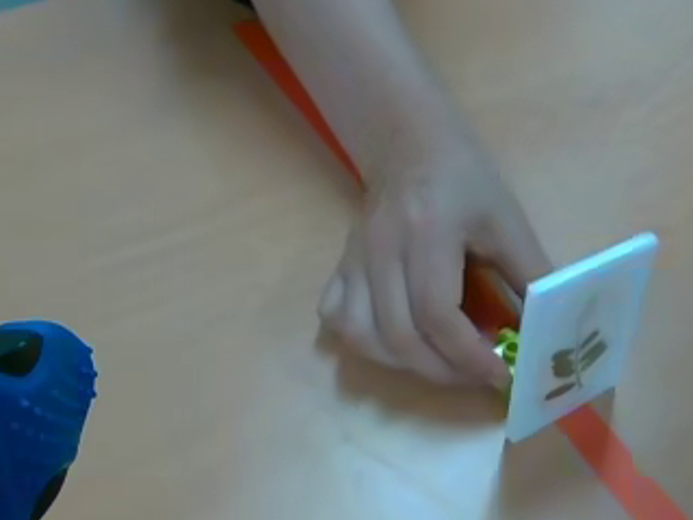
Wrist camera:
From where this photo was taken, how far away is the spot at (596, 126)?
Answer:
Estimated at 20.5 in.
Which is at less depth: the spot at (241, 215) or the spot at (105, 484)?
Answer:
The spot at (105, 484), by the look of it.
Please compare the spot at (213, 20) and the spot at (622, 462) and say which is nearer to the camera.
Answer:
The spot at (622, 462) is in front.
In this picture, how far from the camera is the spot at (644, 347)?
Answer:
16.0 in from the camera.
Say the depth of the spot at (423, 449).
Answer:
14.5 in.
Please give distance of the spot at (105, 484) from the spot at (423, 449).
Answer:
I get 5.4 in.
